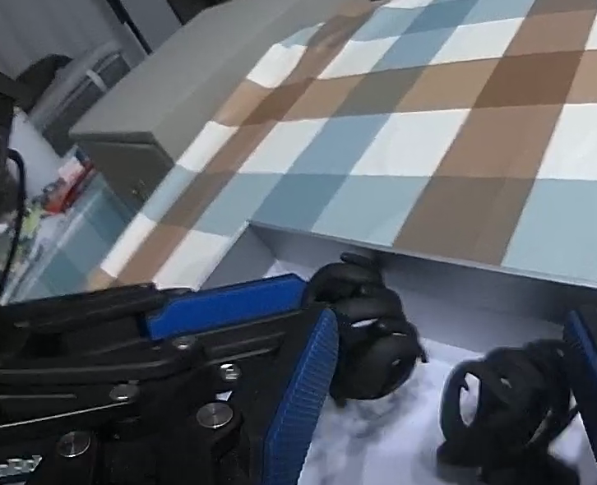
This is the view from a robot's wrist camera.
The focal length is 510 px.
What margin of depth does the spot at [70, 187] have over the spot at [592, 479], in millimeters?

899

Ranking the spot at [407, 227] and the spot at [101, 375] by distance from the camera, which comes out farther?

spot at [407, 227]

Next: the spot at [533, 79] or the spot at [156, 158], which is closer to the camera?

spot at [533, 79]

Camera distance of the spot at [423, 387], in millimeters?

190

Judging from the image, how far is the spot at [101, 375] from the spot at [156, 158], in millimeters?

440

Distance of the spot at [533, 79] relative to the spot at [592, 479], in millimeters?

250

